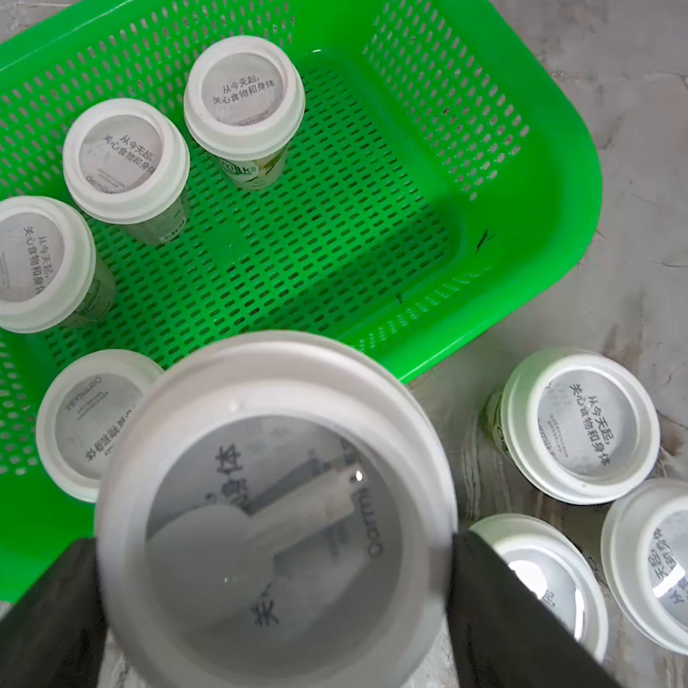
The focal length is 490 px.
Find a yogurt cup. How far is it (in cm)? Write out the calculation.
Position in the image: (242, 101)
Opposite edges: (186, 88), (297, 129)
Size in pixels = √((297 - 186)² + (129 - 88)²) = 118 px
Real size ≈ 6.7 cm
Distance from the camera = focal length · real size / size in pixels = 490 · 6.7 / 118 = 27.8 cm
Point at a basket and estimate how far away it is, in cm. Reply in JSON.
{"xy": [426, 216], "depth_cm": 34.0}
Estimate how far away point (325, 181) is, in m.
0.349
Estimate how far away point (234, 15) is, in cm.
32.2
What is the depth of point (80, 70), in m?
0.295
